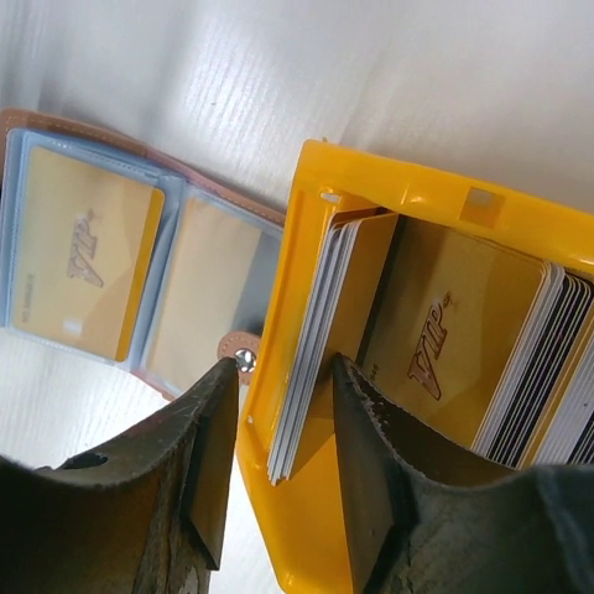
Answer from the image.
- the gold card at 90,219 width (real): 55 mm
- the gold card at 90,219 depth (from camera): 198 mm
